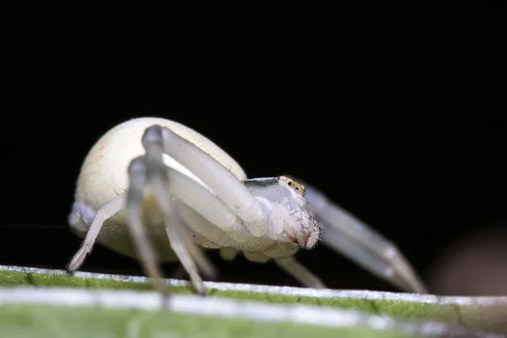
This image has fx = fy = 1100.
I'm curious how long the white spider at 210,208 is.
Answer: 1.2 centimeters.
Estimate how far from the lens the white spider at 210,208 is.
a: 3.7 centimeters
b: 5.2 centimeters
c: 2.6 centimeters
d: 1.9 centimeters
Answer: a
